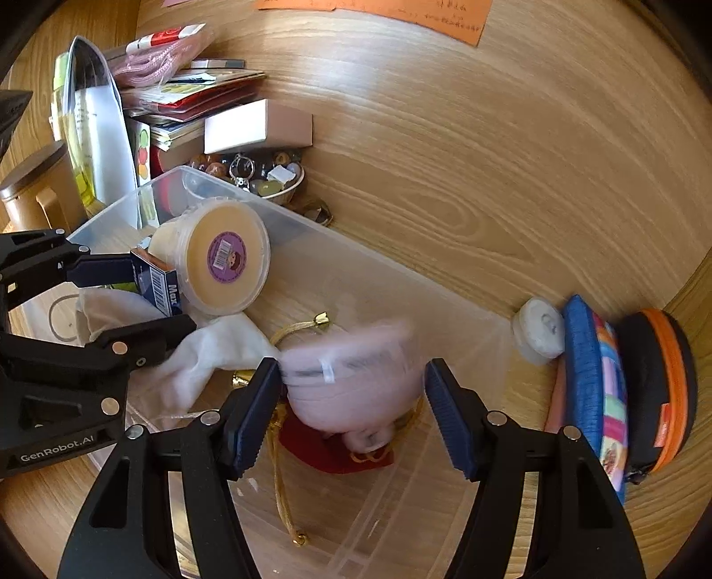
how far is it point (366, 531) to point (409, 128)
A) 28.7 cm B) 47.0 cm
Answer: A)
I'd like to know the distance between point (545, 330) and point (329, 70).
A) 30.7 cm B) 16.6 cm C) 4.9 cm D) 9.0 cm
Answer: A)
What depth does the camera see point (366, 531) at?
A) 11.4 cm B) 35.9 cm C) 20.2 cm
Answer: A)
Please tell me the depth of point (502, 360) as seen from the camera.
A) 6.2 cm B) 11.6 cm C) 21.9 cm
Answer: B)
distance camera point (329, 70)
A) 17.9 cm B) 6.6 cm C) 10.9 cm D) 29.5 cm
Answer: A)
